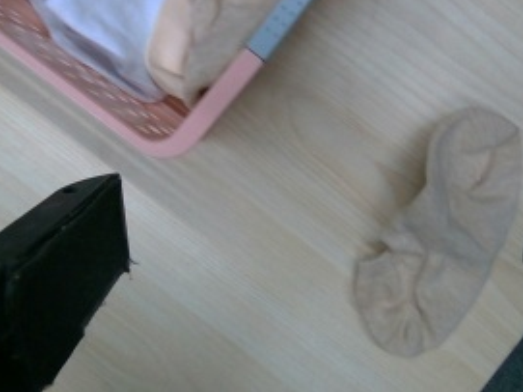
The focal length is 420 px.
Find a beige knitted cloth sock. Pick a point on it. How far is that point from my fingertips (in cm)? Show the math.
Where the fingertips would meet: at (322, 186), depth ≈ 11.2 cm
Beige knitted cloth sock: at (442, 228), depth ≈ 27.1 cm
Forward = object depth − fingertip depth = 27.1 − 11.2 = 15.9 cm
Right of the fingertips ≈ 9.1 cm
Down from the fingertips ≈ 3.7 cm
Total distance = √(forward² + right² + down²) = √(15.9² + 9.1² + 3.7²) = 18.7 cm
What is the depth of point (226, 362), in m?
0.27
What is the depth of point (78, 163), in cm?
27.4
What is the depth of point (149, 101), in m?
0.27
